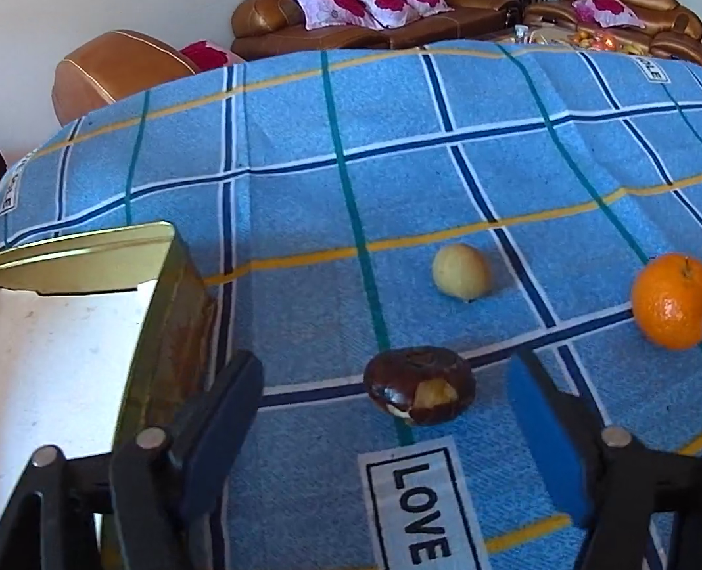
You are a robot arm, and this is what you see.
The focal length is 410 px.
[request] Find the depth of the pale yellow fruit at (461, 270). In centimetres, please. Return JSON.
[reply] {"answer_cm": 17.9}
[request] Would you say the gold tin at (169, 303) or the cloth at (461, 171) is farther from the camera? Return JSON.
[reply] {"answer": "cloth"}
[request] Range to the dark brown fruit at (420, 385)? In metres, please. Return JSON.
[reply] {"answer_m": 0.131}
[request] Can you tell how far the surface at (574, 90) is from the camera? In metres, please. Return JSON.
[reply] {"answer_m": 0.261}
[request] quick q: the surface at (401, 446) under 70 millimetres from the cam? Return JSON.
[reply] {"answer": false}
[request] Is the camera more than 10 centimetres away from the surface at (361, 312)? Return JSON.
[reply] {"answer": true}
